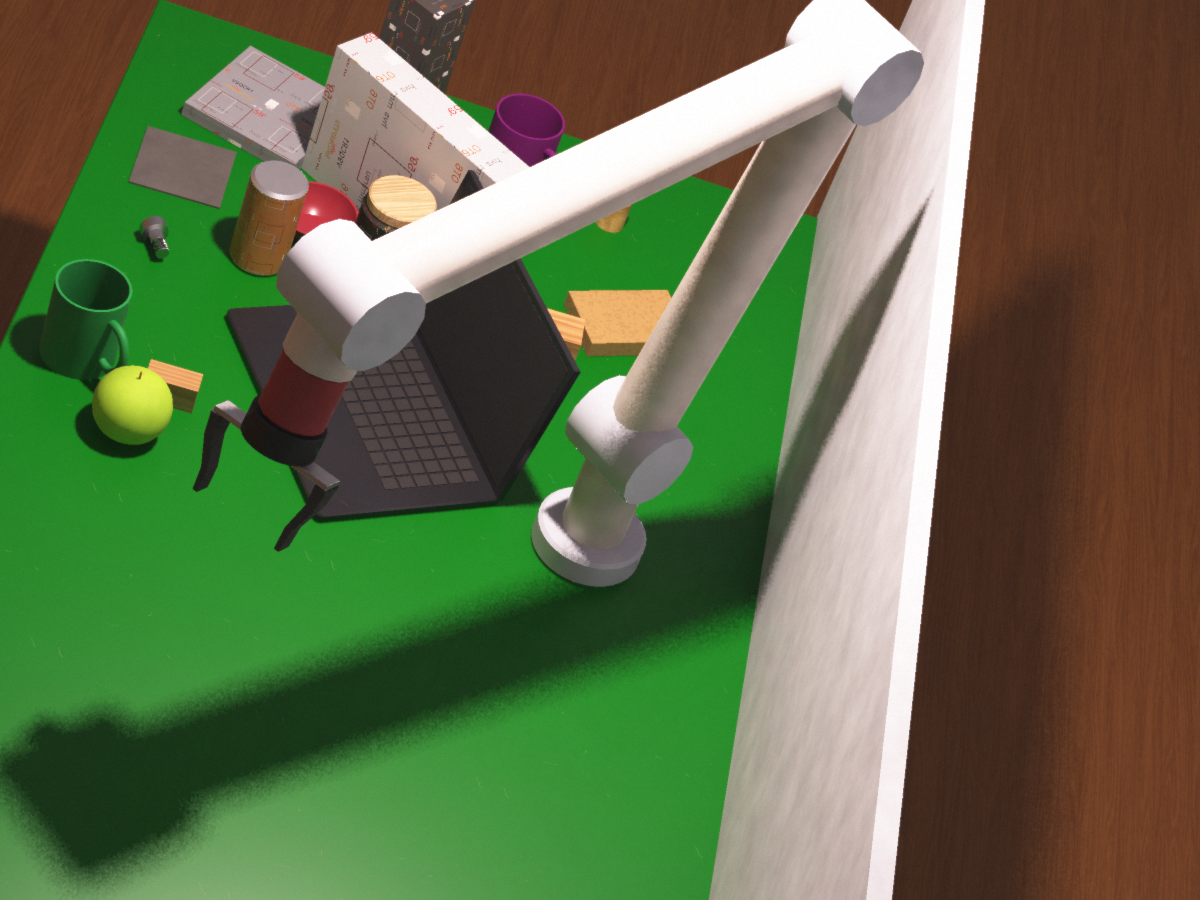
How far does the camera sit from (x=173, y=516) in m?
3.317

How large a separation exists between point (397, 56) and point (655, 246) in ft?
1.351

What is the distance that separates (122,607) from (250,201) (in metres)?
0.566

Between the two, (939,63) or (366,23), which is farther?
(366,23)

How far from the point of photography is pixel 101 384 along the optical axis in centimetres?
333.8

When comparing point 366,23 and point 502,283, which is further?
point 366,23

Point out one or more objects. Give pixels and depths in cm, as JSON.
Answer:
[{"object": "laptop", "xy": [435, 398], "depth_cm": 354.2}, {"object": "mug", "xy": [86, 320], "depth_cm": 336.1}]

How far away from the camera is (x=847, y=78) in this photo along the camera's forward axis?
3.046 meters

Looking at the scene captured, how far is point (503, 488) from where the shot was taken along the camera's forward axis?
3.449 meters

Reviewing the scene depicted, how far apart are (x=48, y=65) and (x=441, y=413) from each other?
163.4 centimetres

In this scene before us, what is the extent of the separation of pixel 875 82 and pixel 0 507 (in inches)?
38.76

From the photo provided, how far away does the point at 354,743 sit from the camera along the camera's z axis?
124.76 inches

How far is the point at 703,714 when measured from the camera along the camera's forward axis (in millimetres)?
3335

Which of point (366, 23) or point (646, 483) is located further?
point (366, 23)

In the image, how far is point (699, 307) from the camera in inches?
126.80

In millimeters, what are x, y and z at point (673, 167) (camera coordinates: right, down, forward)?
(68, -261, 2965)

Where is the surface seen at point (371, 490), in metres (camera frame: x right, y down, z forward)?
(-0.243, 0.043, 3.411)

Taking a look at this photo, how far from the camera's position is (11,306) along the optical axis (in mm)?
4511
